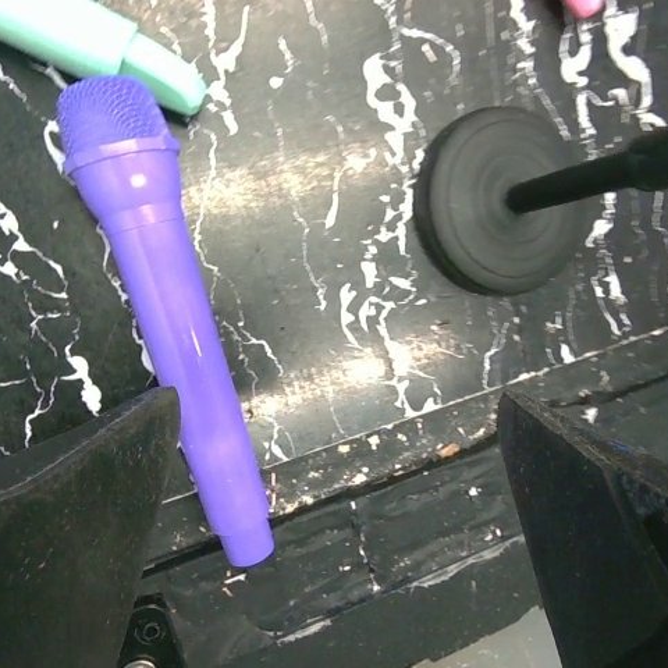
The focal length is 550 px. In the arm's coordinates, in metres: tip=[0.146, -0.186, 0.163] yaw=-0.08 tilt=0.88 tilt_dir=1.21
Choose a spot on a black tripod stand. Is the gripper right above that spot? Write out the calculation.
Black tripod stand: pixel (501, 216)
Spot straight below the gripper: (250, 362)
Offset right in the image: about 0.137 m
Offset up in the image: about 0.082 m
Image right, in the arm's axes = (cos(yaw), sin(yaw)) = (cos(-0.08), sin(-0.08)) = (0.997, -0.080)
Image up, in the arm's axes = (-sin(yaw), cos(yaw)) = (0.080, 0.997)
Move = offset right * image right + offset up * image up = 0.137 * (0.997, -0.080) + 0.082 * (0.080, 0.997) = (0.143, 0.071) m
Goal = tip + move = (0.146, -0.186) + (0.143, 0.071) = (0.289, -0.115) m
Length of the move = sqrt(0.143^2 + 0.071^2) = 0.160 m
Lined up (within 0.02 m)? 0.160 >= 0.02, so no
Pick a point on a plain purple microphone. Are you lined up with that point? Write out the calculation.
Plain purple microphone: pixel (121, 149)
Spot straight below the gripper: (250, 362)
Offset right in the image: about -0.061 m
Offset up in the image: about 0.092 m
Image right, in the arm's axes = (cos(yaw), sin(yaw)) = (cos(-0.08), sin(-0.08)) = (0.997, -0.080)
Image up, in the arm's axes = (-sin(yaw), cos(yaw)) = (0.080, 0.997)
Move = offset right * image right + offset up * image up = -0.061 * (0.997, -0.080) + 0.092 * (0.080, 0.997) = (-0.053, 0.097) m
Goal = tip + move = (0.146, -0.186) + (-0.053, 0.097) = (0.093, -0.089) m
Length of the move = sqrt((-0.053)^2 + 0.097^2) = 0.111 m
Lined up (within 0.02 m)? 0.111 >= 0.02, so no
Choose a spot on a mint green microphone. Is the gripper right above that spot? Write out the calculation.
Mint green microphone: pixel (78, 35)
Spot straight below the gripper: (250, 362)
Offset right in the image: about -0.079 m
Offset up in the image: about 0.143 m
Image right, in the arm's axes = (cos(yaw), sin(yaw)) = (cos(-0.08), sin(-0.08)) = (0.997, -0.080)
Image up, in the arm's axes = (-sin(yaw), cos(yaw)) = (0.080, 0.997)
Move = offset right * image right + offset up * image up = -0.079 * (0.997, -0.080) + 0.143 * (0.080, 0.997) = (-0.067, 0.149) m
Goal = tip + move = (0.146, -0.186) + (-0.067, 0.149) = (0.079, -0.037) m
Length of the move = sqrt((-0.067)^2 + 0.149^2) = 0.163 m
Lined up (within 0.02 m)? 0.163 >= 0.02, so no
